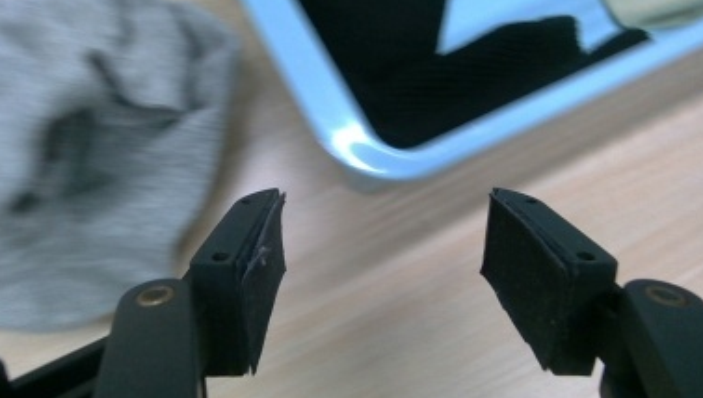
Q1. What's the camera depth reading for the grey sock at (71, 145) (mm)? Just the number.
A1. 156

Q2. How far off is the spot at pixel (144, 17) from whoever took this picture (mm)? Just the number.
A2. 158

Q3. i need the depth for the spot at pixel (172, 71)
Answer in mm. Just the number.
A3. 157

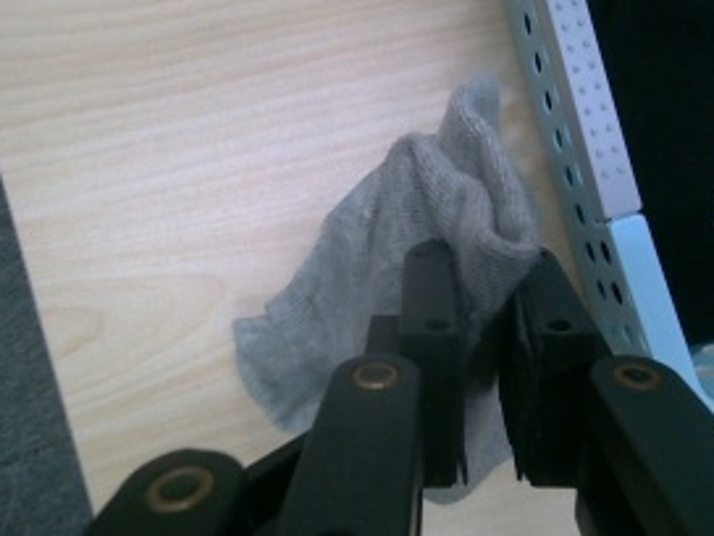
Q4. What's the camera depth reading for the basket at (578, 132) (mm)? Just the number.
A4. 152

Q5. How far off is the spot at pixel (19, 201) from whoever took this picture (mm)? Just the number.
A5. 234

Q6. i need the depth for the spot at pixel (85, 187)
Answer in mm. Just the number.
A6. 233

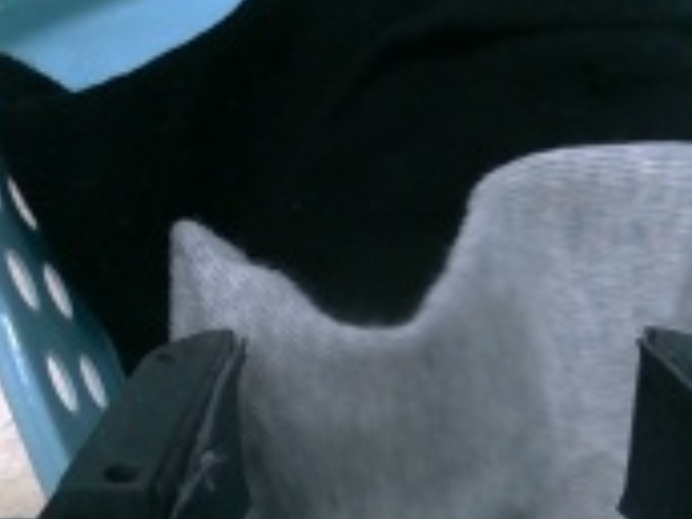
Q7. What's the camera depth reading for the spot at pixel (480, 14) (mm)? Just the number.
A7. 147

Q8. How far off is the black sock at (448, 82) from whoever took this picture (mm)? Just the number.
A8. 144

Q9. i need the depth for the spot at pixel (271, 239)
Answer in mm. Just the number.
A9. 138

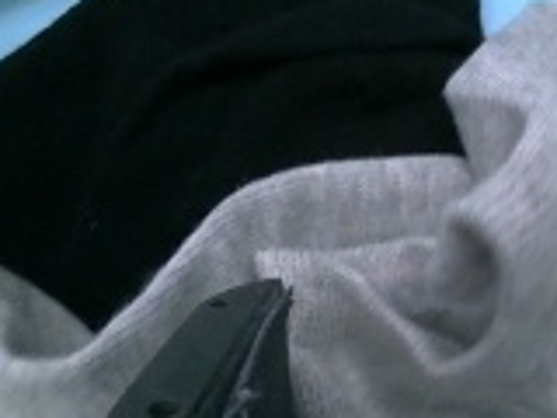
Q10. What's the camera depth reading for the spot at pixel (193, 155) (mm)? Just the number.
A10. 140

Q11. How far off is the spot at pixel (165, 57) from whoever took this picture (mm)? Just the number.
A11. 145

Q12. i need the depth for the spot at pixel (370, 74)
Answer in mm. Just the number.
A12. 139

